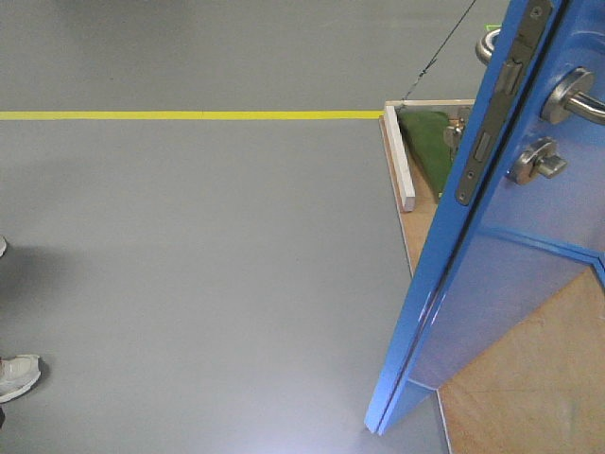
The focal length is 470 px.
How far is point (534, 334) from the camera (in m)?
1.359
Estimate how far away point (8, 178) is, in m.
1.808
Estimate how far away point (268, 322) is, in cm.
141.4
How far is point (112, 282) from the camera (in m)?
1.532
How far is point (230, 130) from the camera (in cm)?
196.9
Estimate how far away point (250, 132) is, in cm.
196.2
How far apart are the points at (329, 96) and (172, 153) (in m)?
0.783
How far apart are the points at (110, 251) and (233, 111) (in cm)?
82.0
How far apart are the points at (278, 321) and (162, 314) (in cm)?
36.1
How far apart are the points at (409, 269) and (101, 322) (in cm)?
98.7
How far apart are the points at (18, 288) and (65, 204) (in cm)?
37.7
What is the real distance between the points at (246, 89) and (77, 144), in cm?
77.3
